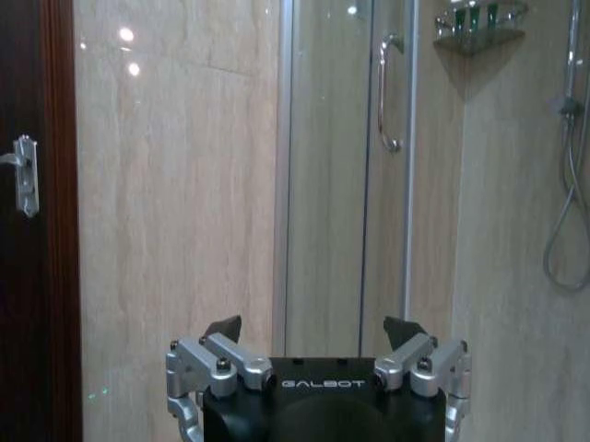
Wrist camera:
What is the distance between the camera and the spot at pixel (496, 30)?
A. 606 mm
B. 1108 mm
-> B
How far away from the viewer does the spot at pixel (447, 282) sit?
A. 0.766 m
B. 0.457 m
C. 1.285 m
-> C
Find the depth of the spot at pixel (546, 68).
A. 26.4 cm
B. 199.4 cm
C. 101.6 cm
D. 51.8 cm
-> C
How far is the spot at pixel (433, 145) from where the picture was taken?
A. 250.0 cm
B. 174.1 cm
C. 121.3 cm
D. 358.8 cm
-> C
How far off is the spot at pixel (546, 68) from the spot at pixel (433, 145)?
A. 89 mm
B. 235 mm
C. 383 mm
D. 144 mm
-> C
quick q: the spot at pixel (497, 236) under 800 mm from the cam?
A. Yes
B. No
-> B
